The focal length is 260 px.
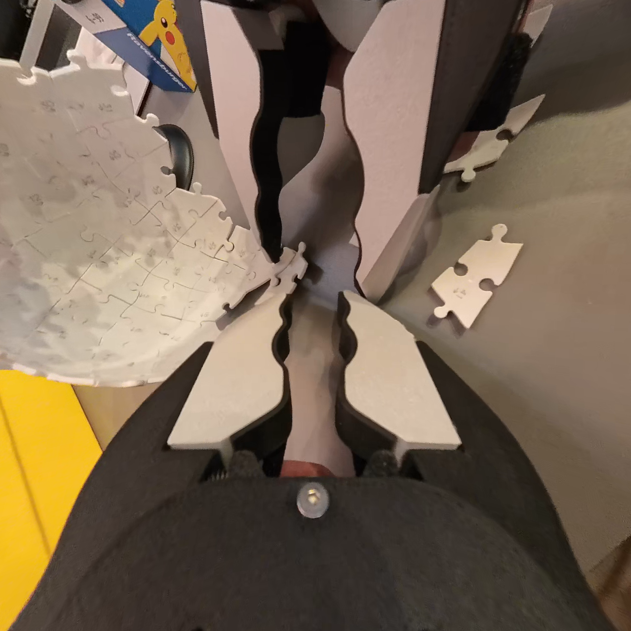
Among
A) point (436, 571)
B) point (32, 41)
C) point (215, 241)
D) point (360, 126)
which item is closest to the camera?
point (436, 571)

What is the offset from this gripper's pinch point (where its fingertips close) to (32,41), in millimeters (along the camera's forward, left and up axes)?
(224, 392, 369)

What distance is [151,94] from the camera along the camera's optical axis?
23.6 cm

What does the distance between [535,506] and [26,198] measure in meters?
0.211

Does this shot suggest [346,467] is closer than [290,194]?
Yes

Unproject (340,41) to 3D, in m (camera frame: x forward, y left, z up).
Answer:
(0.093, -0.009, 0.096)

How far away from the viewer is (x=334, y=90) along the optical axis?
15.7 centimetres

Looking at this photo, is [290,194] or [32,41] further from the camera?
[32,41]

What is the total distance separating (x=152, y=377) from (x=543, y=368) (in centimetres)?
16.2

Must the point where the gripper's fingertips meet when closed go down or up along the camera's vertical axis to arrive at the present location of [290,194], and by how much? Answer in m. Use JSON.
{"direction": "up", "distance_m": 0.066}

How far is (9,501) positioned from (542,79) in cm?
36.9

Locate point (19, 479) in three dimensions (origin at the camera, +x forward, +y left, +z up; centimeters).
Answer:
(18.0, 20.1, -11.1)

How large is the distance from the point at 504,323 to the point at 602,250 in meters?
0.042

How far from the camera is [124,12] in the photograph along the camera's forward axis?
6.38 inches

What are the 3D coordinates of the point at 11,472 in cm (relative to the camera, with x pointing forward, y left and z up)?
(18.1, 20.7, -10.7)

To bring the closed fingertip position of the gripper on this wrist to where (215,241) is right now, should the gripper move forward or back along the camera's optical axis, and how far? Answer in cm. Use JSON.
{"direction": "forward", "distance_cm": 3.4}

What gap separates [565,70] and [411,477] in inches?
6.62

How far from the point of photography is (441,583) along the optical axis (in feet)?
0.131

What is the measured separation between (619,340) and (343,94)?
12.9 centimetres

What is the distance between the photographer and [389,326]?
100 millimetres

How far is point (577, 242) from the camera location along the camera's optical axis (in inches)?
4.12

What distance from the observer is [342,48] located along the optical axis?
0.346 feet

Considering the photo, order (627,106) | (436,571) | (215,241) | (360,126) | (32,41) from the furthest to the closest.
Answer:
(32,41) → (215,241) → (627,106) → (360,126) → (436,571)

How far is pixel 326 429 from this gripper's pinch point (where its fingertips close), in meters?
0.073

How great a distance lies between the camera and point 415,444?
0.203 ft

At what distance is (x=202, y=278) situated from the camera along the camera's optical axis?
0.581ft

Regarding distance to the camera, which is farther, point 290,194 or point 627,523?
point 290,194
